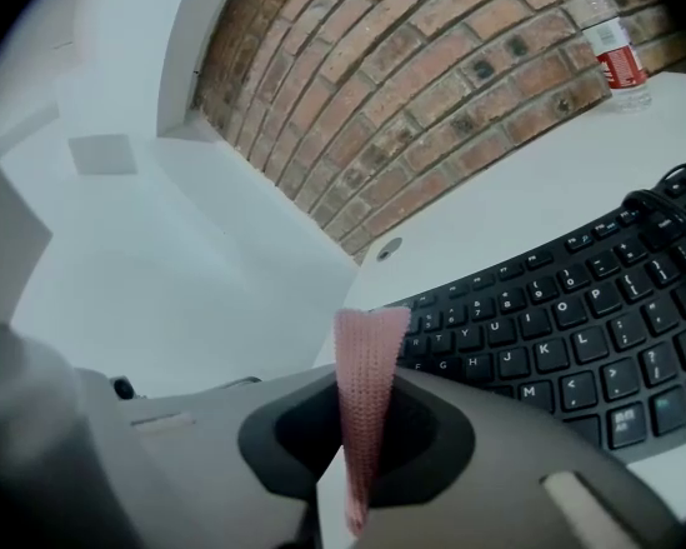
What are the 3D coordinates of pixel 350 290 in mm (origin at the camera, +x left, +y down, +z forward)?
(-15, 34, 392)

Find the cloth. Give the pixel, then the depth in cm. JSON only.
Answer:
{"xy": [367, 397], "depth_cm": 7.2}

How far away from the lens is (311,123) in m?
0.346

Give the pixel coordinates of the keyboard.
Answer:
[589, 323]

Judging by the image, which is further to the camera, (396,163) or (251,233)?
(251,233)

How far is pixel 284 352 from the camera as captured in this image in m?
0.418

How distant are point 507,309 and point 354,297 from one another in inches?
11.28

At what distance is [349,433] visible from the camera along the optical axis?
0.080 metres

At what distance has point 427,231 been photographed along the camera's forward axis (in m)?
0.295

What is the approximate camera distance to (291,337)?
0.434 m

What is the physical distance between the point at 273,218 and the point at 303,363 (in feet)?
1.243

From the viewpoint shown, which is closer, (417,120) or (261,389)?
(261,389)

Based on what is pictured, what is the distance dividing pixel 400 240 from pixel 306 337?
31.4 cm

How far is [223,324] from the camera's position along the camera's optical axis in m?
0.379

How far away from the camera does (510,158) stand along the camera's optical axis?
0.220 m

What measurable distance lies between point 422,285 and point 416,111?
307 millimetres

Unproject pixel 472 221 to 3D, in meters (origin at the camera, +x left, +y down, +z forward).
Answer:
(-0.171, -0.071, 0.212)

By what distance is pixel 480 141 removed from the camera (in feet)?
0.790

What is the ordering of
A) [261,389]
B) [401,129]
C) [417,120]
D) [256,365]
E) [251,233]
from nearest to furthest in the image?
[261,389] < [417,120] < [401,129] < [256,365] < [251,233]
